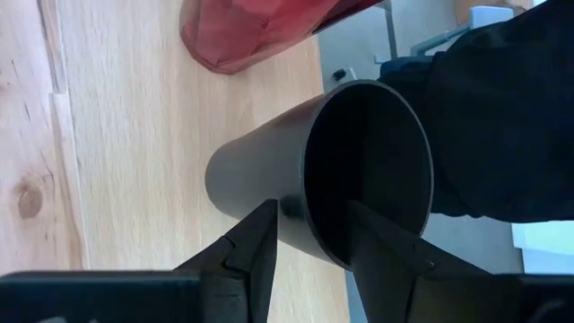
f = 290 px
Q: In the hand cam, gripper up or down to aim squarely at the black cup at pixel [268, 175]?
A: up
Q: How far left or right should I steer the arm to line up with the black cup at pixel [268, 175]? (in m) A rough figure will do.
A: left: 0.02
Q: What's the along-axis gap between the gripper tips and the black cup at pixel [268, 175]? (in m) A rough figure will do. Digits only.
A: 0.01
